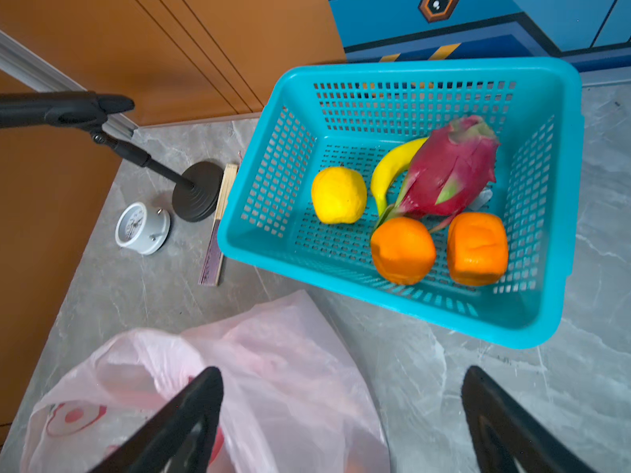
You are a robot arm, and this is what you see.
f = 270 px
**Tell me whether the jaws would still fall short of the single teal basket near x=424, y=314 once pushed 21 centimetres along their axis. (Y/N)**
N

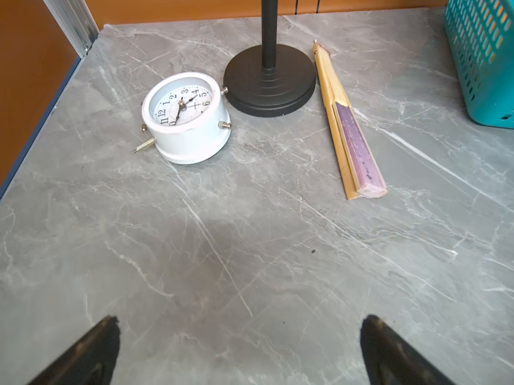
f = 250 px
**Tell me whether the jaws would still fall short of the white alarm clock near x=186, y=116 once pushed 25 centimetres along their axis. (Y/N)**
N

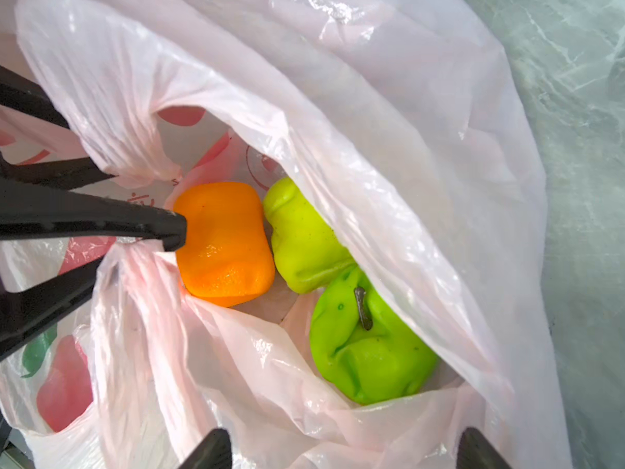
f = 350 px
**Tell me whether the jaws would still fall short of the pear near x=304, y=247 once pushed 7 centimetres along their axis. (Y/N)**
Y

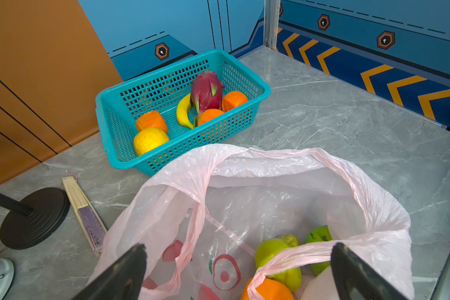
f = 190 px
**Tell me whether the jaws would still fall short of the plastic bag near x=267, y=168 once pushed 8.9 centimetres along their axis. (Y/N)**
Y

